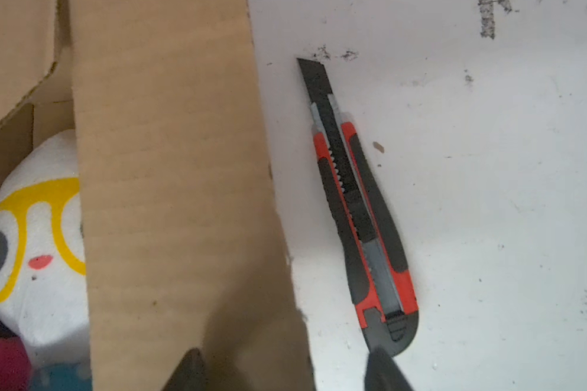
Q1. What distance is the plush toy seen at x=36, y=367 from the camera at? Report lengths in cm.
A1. About 17.8 cm.

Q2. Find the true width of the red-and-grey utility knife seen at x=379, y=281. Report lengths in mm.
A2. About 35 mm.

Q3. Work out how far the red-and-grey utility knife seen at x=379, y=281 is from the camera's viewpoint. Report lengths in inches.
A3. About 10.0 in.

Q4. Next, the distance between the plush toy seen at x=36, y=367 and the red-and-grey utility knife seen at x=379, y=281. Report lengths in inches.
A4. About 7.4 in.

